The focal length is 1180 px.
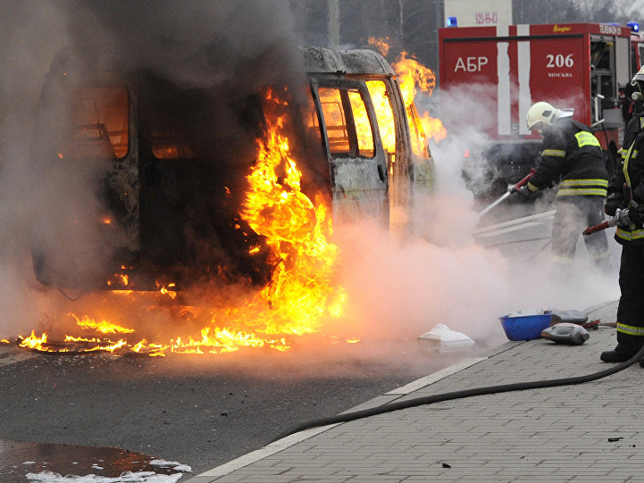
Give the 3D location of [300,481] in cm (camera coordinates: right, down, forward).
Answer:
(-8, 94, 458)

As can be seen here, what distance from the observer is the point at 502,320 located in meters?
7.67

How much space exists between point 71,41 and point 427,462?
438 centimetres

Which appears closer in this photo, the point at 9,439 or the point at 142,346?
the point at 9,439

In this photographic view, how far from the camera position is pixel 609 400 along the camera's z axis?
5.80 meters

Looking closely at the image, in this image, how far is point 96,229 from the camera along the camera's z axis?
324 inches

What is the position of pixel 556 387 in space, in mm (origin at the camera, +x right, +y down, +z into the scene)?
(1225, 767, 6132)

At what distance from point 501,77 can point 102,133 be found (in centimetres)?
1214

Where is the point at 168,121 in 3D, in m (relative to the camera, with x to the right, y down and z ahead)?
(-1.05, -0.82, 8.06)

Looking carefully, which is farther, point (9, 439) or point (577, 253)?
point (577, 253)

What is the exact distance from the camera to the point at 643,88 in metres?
6.72

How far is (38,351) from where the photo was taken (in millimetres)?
7975

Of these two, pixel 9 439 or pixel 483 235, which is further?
pixel 483 235

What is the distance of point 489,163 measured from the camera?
18347 mm

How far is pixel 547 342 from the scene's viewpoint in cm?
757

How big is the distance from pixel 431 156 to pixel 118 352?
3600 mm

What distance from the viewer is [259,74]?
308 inches

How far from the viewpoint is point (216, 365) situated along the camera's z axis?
24.5 feet

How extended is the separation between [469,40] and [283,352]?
1244cm

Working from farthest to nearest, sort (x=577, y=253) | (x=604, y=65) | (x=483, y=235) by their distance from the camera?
(x=604, y=65) → (x=483, y=235) → (x=577, y=253)

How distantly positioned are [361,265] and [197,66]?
72.6 inches

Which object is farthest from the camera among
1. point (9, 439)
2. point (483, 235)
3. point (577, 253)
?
point (483, 235)

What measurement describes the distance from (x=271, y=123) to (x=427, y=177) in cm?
229
